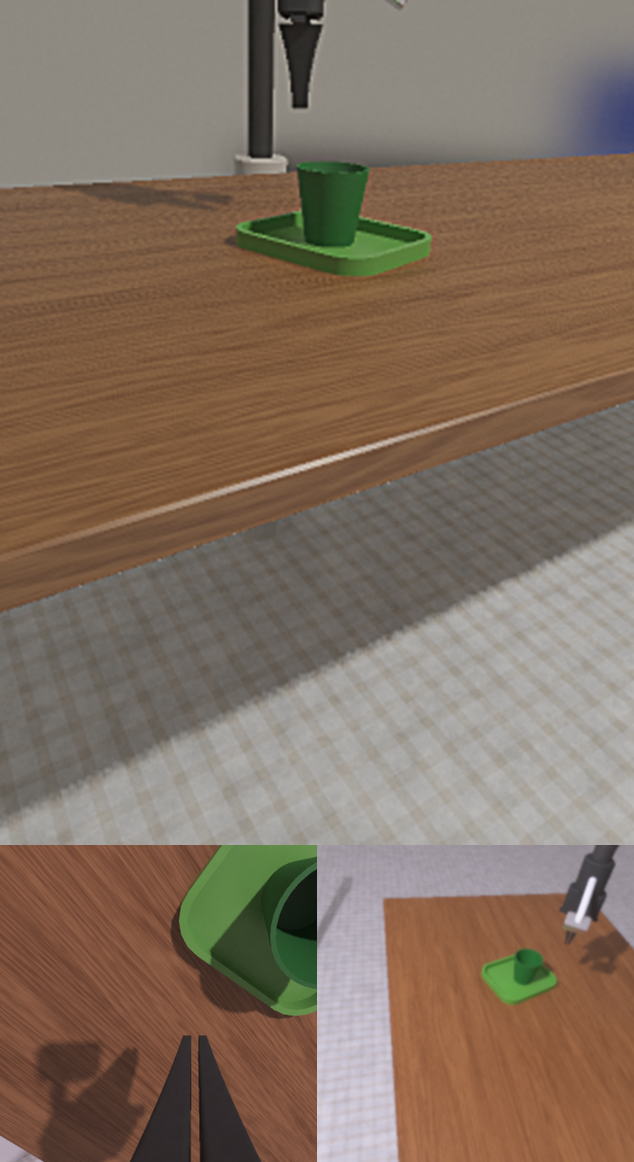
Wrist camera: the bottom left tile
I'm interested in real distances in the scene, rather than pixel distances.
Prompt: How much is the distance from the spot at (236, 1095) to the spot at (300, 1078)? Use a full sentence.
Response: distance from the spot at (236, 1095) to the spot at (300, 1078) is roughly 7.3 centimeters

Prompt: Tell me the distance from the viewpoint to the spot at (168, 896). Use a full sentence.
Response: The spot at (168, 896) has a depth from the camera of 21.7 centimeters.

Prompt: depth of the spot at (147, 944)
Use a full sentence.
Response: The distance from the camera to the spot at (147, 944) is 23.9 centimeters.

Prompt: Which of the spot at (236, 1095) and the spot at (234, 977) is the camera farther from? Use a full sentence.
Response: In this photo, of the spot at (236, 1095) and the spot at (234, 977), the more distant one is the spot at (236, 1095).

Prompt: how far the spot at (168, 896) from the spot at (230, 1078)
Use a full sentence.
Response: The spot at (230, 1078) lies at a distance from the spot at (168, 896) of about 20.2 centimeters.

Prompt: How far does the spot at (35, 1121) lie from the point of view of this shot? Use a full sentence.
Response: The camera is separated from the spot at (35, 1121) by 37.3 centimeters.

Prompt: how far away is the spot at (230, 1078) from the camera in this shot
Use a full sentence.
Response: The spot at (230, 1078) has a depth from the camera of 31.1 centimeters.

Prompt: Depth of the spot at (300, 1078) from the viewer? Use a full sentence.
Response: By my estimate, the spot at (300, 1078) is 30.3 centimeters from the camera.

